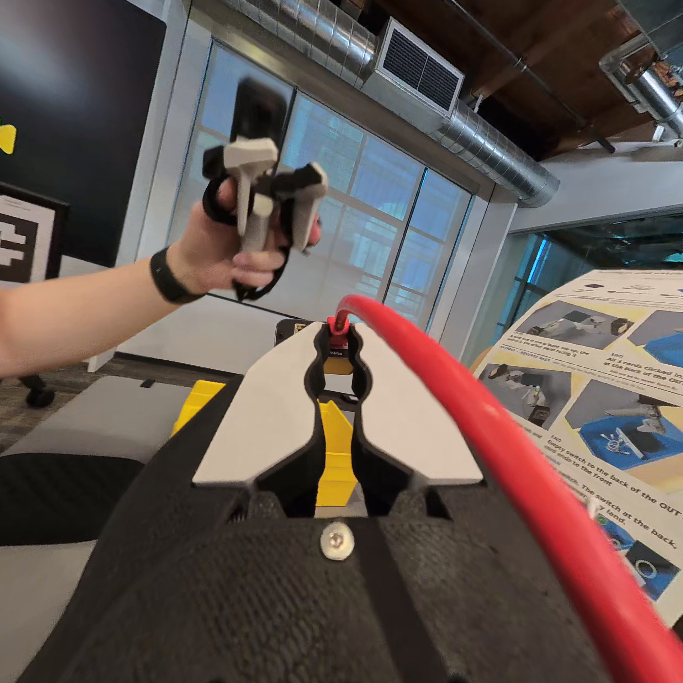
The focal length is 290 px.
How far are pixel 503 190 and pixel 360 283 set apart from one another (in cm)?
199.0

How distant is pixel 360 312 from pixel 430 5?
3.436 m

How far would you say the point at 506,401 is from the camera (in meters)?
0.400

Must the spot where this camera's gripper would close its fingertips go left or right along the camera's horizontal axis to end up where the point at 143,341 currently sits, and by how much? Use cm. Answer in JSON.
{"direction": "left", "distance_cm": 178.8}

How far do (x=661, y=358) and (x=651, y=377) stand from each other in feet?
0.084

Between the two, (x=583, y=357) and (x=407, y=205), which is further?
(x=407, y=205)

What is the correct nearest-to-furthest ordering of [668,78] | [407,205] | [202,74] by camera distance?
[668,78] < [202,74] < [407,205]

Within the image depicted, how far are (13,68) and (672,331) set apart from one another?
1.897 metres

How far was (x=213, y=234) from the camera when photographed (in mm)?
276

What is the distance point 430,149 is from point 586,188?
4.979ft

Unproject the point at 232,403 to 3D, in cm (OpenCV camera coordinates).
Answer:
(-3.2, 1.8, 8.4)

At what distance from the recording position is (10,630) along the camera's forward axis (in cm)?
22.5

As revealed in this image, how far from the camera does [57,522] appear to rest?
29.8cm

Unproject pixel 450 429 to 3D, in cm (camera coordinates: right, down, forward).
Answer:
(2.9, 2.3, 7.5)

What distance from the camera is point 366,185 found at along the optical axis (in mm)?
3052

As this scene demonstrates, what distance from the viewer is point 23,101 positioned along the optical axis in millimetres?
1021

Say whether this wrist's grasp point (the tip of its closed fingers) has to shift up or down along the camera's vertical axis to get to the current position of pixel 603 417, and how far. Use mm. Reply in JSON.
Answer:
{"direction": "down", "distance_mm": 89}

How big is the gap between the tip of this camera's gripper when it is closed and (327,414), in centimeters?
51.8

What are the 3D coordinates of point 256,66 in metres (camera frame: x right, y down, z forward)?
(-0.743, -2.400, 2.499)

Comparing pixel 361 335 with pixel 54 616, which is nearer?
pixel 361 335

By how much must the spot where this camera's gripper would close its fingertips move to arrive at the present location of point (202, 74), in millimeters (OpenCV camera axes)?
(-1132, -2177, 2198)

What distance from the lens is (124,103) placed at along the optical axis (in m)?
1.113

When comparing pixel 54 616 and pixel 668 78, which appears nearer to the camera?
pixel 54 616

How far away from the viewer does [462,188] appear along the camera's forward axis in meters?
3.398

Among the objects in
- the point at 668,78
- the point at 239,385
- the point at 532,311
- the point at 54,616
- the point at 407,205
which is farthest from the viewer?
the point at 407,205

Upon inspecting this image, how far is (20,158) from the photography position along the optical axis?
3.449 ft
